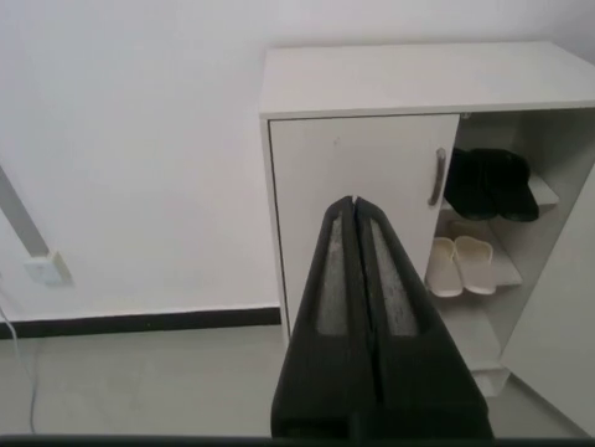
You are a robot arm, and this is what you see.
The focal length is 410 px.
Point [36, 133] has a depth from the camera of 30 in.
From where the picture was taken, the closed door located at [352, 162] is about 19 in away.
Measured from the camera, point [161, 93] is 28 in away.
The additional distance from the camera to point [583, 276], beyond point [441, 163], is 4 in.
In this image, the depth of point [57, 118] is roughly 29 in.
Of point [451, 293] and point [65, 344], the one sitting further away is point [65, 344].
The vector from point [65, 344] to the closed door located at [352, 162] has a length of 39 in.
